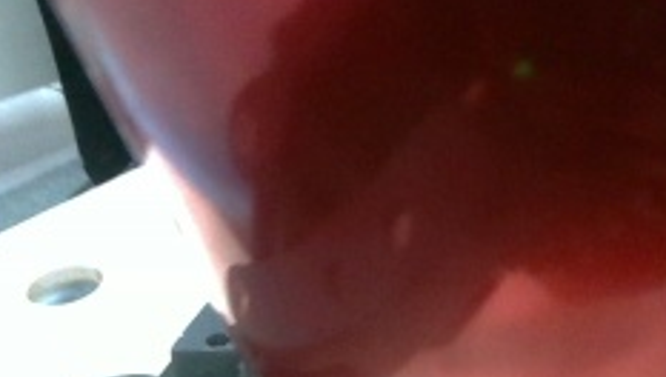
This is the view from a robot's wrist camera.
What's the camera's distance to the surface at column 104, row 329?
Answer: 424 mm
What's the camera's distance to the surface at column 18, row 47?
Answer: 1717 mm
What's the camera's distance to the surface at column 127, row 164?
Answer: 1668 mm
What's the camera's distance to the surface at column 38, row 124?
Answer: 1863 mm
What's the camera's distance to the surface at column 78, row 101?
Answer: 1509 mm
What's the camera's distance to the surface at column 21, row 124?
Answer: 1823 mm
